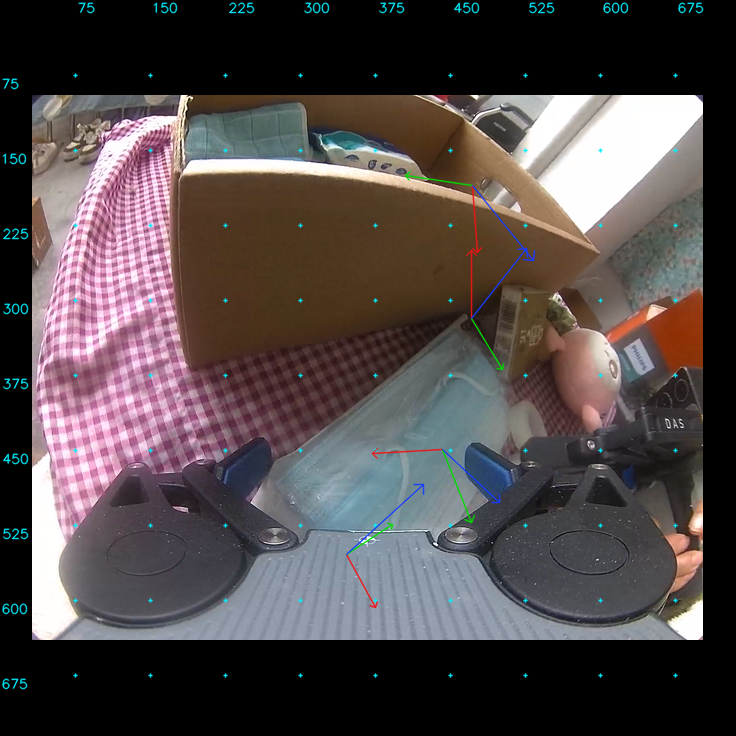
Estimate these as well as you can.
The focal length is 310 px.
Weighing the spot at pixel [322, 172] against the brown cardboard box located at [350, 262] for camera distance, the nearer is the spot at pixel [322, 172].
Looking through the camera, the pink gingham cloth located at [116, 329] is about 0.13 meters away.
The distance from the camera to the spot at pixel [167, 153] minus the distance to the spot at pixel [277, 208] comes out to 0.13 meters.
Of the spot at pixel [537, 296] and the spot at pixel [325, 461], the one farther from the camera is the spot at pixel [537, 296].
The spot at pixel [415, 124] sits 0.32 meters from the camera.
